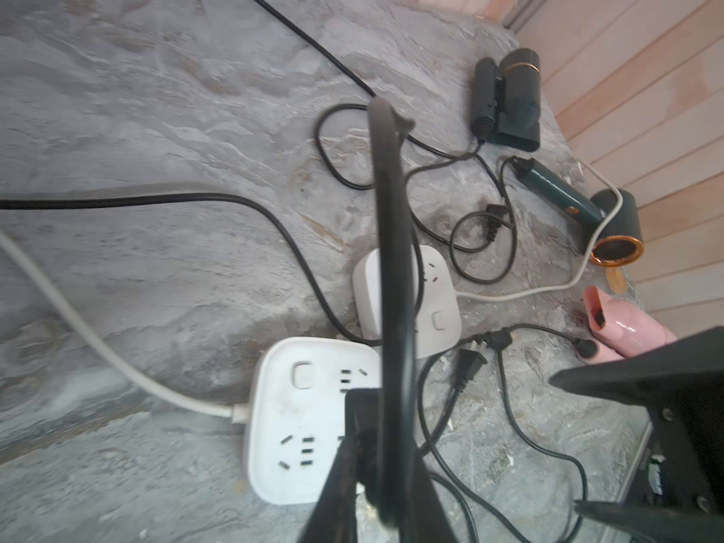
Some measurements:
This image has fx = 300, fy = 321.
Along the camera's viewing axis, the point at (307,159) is 295 millimetres out.
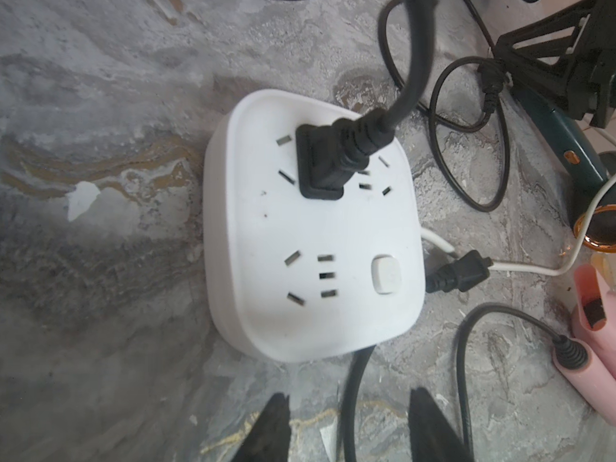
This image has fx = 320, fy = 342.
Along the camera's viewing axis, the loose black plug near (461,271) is 184 millimetres out.
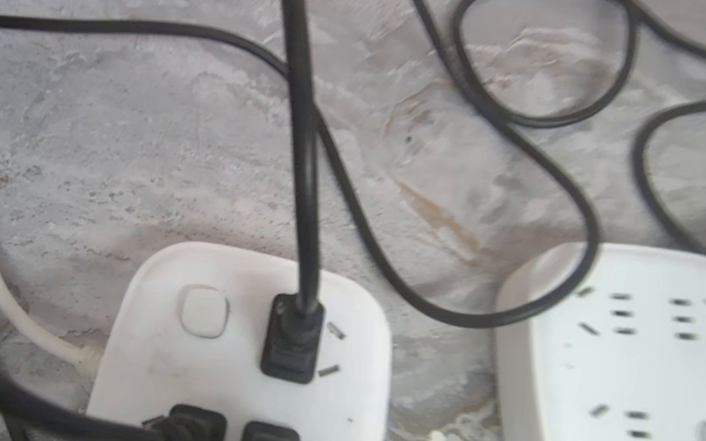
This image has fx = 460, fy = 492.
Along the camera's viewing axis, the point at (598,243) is 187 millimetres out.
